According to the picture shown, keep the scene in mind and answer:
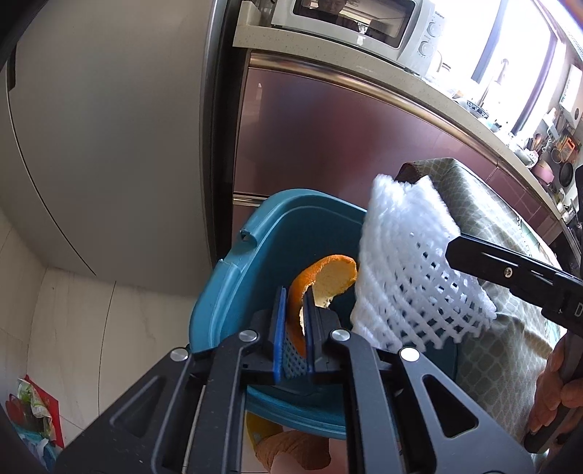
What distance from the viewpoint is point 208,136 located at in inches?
13.12

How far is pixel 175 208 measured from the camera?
0.400 m

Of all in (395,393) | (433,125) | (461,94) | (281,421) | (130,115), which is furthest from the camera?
(461,94)

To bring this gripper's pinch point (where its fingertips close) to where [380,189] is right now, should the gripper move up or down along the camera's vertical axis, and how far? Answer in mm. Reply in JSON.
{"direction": "up", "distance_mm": 61}

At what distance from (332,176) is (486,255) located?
1.414 feet

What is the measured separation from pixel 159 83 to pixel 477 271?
380 mm

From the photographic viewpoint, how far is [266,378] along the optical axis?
6.3 centimetres

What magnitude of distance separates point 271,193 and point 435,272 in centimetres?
45.9

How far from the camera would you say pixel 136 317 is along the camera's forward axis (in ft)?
2.066

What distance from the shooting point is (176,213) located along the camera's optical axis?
16.19 inches

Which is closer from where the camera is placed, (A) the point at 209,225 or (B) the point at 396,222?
(B) the point at 396,222

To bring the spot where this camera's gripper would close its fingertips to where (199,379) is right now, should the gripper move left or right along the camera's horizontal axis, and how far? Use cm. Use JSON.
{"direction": "left", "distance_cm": 3.3}

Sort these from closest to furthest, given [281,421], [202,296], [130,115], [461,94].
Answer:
1. [281,421]
2. [202,296]
3. [130,115]
4. [461,94]

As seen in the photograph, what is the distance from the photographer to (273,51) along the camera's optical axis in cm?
27.1

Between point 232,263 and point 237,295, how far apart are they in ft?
0.075

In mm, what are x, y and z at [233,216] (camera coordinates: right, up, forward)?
(-157, 51, 568)

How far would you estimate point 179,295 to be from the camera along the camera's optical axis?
2.409 ft

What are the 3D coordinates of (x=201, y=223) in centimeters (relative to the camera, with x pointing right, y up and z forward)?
(-19.6, 2.6, 44.5)

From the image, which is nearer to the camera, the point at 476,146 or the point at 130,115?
the point at 130,115

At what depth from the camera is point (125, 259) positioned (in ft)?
1.750

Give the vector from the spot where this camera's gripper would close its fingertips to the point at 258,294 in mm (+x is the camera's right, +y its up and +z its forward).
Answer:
(-36, -25, 92)

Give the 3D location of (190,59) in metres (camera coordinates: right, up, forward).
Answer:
(-0.133, 0.224, 0.196)

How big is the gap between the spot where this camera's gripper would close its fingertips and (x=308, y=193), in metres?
0.105

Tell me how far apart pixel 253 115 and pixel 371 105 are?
22.0cm

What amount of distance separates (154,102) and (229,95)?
155 millimetres

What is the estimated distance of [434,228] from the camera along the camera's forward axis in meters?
0.106

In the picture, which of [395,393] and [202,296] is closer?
[395,393]
